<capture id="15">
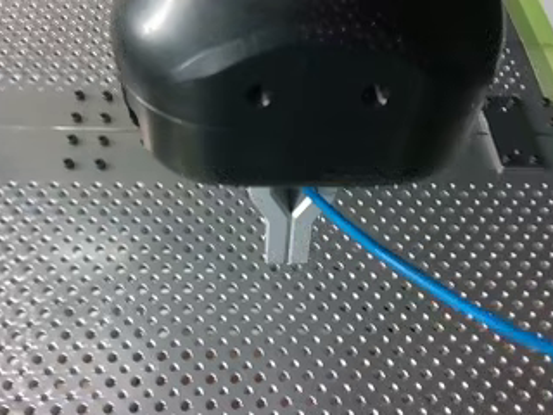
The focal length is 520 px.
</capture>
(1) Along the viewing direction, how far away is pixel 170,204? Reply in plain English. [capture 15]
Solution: 506 mm from the camera.
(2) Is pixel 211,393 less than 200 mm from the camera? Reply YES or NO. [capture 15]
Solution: NO
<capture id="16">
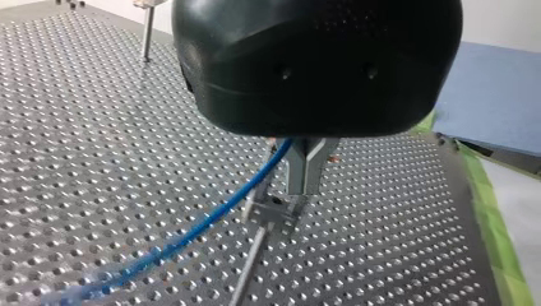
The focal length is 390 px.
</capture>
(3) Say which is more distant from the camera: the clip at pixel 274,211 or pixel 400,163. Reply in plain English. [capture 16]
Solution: That would be pixel 400,163.
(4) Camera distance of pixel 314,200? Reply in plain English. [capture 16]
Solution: It's 450 mm away.
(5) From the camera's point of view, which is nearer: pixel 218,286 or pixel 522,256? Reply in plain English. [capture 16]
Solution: Pixel 218,286 sits closer.
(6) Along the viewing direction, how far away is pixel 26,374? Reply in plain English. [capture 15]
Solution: 408 mm from the camera.
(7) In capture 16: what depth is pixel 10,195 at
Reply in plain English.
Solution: Close to 327 mm.
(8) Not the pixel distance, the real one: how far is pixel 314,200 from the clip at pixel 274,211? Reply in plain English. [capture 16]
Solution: That's roughly 238 mm.
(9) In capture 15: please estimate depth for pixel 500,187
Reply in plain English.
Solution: Estimated at 559 mm.
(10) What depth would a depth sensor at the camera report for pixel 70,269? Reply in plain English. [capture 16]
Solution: Roughly 288 mm from the viewpoint.
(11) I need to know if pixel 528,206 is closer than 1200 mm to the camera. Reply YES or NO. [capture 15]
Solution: YES
